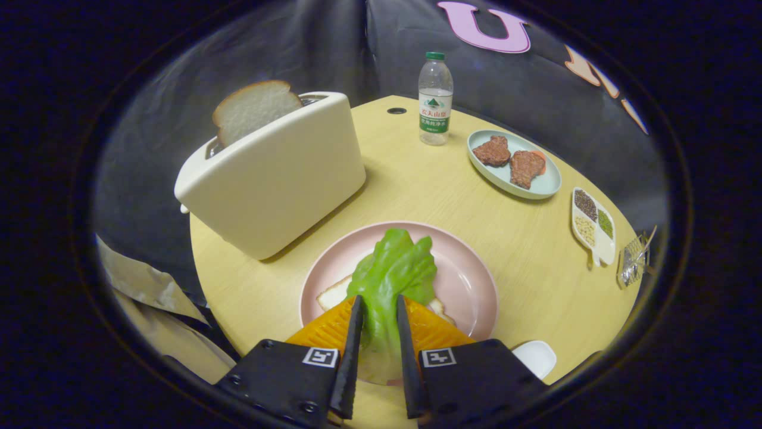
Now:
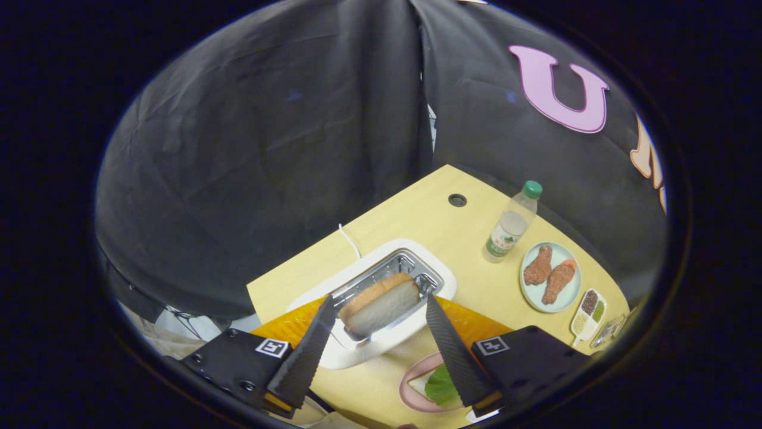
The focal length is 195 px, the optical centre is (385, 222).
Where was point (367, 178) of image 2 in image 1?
hidden
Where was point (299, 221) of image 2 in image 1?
hidden
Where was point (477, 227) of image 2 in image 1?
[414, 124]
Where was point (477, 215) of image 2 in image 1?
[415, 117]
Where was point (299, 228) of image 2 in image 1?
hidden
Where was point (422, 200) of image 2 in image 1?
[361, 116]
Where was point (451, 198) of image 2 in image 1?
[391, 110]
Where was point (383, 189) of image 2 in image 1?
hidden
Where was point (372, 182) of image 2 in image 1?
hidden
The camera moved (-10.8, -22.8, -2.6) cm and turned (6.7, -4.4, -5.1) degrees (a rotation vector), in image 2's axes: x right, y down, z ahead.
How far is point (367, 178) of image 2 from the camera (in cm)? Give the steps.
In image 1: hidden, so can't triangulate
Depth by eye ~ 69.1 cm
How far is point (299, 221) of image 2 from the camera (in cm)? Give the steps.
In image 1: hidden, so can't triangulate
Depth by eye ~ 63.9 cm
